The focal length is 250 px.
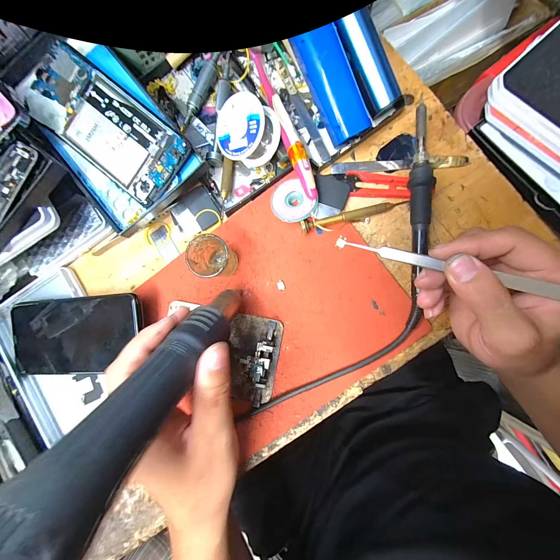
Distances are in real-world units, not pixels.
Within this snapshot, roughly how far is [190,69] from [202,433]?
0.345 m

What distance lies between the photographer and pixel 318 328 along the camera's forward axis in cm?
24.9

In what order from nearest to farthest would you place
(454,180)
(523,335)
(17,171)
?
(523,335)
(17,171)
(454,180)

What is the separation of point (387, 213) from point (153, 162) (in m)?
0.223

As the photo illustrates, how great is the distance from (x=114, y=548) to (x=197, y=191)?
0.368 meters

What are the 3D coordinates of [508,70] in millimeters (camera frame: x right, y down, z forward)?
(198, -182, 220)

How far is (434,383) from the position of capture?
0.376 m

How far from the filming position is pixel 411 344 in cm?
24.1

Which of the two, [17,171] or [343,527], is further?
[343,527]

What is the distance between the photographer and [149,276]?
27.1cm

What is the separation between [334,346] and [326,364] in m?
0.019

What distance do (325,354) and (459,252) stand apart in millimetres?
140

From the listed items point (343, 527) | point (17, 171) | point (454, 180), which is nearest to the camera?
point (17, 171)

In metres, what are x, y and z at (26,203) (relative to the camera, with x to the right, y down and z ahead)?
(-0.207, -0.063, 0.207)

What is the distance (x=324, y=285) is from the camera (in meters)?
0.250

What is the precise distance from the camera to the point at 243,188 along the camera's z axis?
0.265 metres

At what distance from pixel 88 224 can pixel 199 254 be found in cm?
13.4

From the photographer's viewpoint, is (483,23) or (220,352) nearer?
(220,352)

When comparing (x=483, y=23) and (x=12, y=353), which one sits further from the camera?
(x=483, y=23)

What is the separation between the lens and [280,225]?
257 millimetres

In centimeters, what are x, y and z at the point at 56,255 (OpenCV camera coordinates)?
(-23.4, -2.6, 26.6)

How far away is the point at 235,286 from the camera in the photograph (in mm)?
257

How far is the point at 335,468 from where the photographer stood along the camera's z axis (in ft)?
1.160
